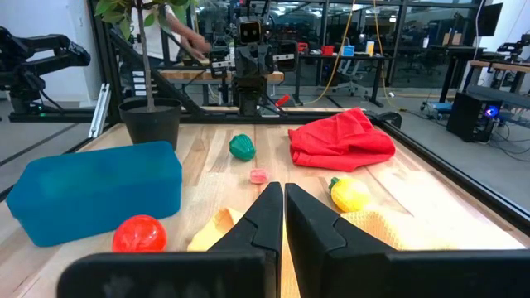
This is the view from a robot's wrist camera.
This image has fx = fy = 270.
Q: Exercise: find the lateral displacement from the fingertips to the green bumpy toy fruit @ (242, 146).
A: It's 0.051 meters left.
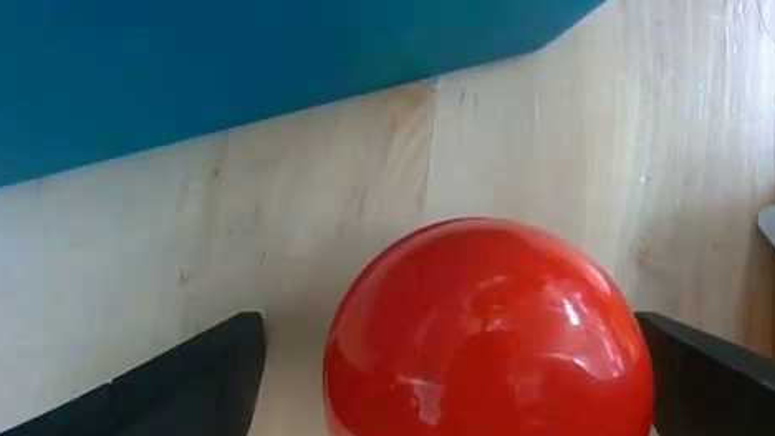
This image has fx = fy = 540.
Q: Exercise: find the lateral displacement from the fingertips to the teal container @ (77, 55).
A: It's 0.051 meters left.
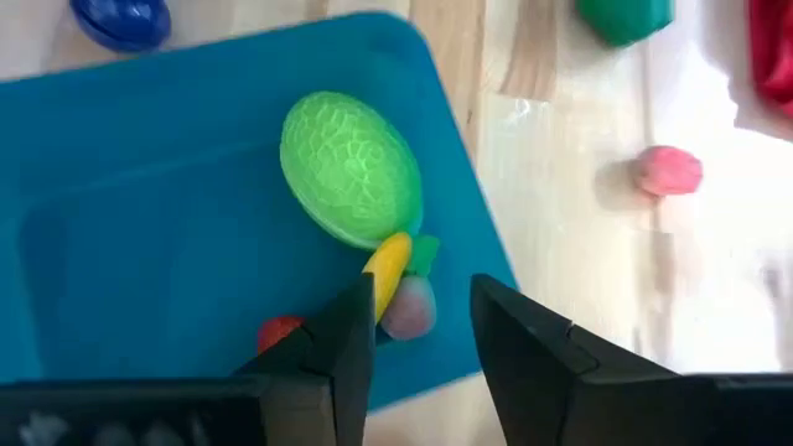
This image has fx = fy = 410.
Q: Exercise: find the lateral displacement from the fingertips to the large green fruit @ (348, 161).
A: It's 0.027 meters left.
